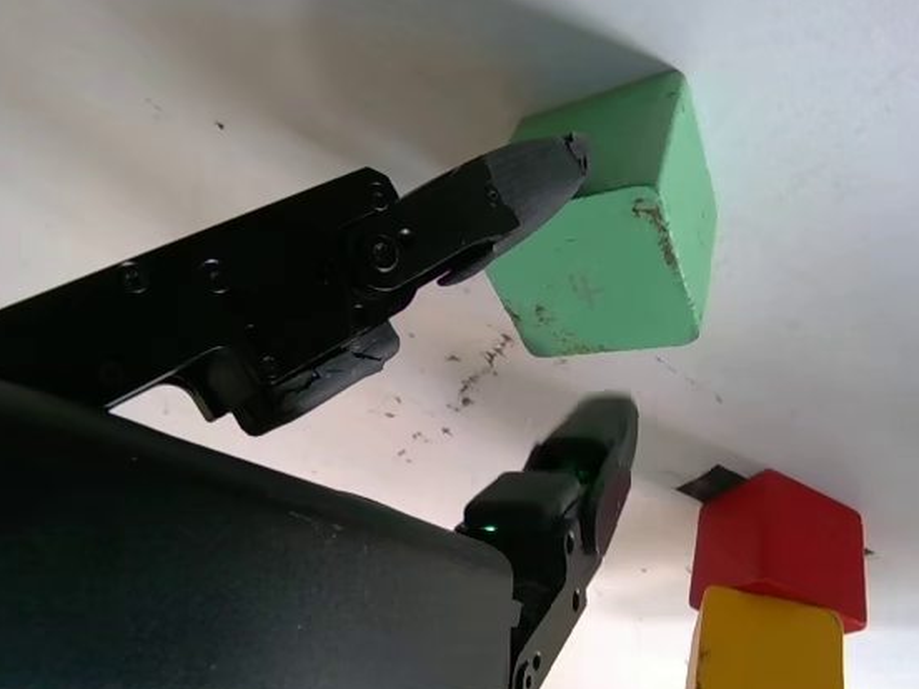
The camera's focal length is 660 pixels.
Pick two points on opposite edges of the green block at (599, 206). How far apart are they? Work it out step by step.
Physical size ≈ 6.6 cm
Endpoints: (590, 96), (611, 350)
Size in the image = √((611 - 590)² + (350 - 96)²) = 255 px
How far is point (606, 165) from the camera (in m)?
0.140
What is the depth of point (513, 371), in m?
0.266
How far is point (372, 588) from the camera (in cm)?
7.4
